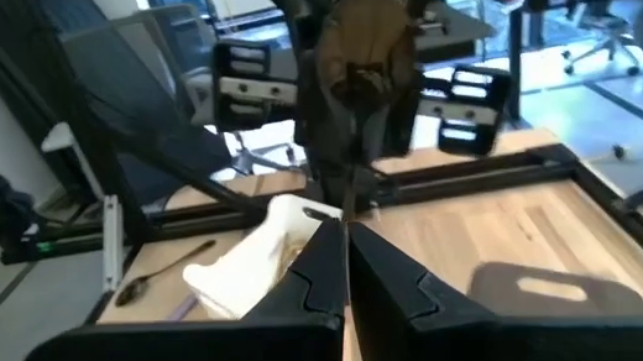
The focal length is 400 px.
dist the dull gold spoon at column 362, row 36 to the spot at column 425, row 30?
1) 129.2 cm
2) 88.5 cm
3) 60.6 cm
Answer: 2)
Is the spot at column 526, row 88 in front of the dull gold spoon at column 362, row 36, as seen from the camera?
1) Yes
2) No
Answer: 2)
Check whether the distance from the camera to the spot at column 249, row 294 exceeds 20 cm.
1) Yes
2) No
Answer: 1)
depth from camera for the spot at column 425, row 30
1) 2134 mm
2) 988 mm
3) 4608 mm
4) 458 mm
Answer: 2)
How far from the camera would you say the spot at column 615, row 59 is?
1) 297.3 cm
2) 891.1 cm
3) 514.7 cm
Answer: 1)
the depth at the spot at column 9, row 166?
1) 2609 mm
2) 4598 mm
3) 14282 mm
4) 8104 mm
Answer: 1)
